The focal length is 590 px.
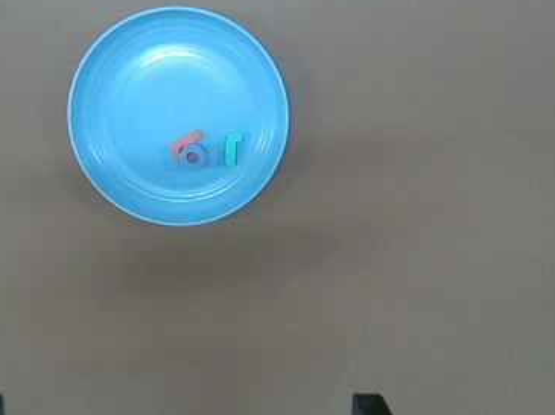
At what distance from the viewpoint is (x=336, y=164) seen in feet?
1.87

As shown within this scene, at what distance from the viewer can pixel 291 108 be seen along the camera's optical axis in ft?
1.80

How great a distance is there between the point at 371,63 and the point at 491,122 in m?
0.13

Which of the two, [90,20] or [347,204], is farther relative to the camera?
[347,204]

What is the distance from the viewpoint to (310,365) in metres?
0.63

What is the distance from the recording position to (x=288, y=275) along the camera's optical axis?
1.953ft

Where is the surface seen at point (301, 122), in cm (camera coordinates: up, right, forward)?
(8.0, 2.2, 55.4)

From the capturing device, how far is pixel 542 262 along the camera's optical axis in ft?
2.04

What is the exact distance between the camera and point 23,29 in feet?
1.65

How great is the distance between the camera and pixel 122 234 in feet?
1.85

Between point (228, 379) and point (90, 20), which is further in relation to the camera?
point (228, 379)

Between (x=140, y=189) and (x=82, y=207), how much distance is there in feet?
0.20

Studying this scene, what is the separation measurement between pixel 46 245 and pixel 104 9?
23.2cm

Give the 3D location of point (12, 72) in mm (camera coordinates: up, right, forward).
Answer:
(123, -241, 511)

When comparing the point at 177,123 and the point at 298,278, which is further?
the point at 298,278

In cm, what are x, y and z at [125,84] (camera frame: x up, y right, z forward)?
(11.2, -13.8, 51.9)

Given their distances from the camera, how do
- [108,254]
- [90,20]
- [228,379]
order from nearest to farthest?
[90,20], [108,254], [228,379]

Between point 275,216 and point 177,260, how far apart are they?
10.7cm

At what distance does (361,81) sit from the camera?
0.55m

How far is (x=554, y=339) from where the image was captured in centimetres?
64.9

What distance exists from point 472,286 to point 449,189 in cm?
10.7

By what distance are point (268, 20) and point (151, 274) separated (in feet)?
0.88

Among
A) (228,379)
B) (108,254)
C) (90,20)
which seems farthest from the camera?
(228,379)
